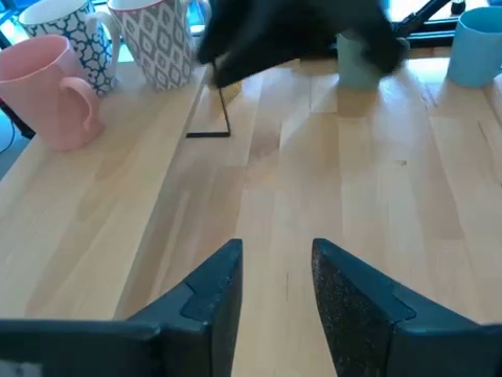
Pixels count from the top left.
Q1. Relative to the gripper, is the pink handle near (70, 83) on the right?
A1. no

Q2. Should the pink mug near (19, 66) go left or right if it is to be horizontally centred in this photo?
A2. right

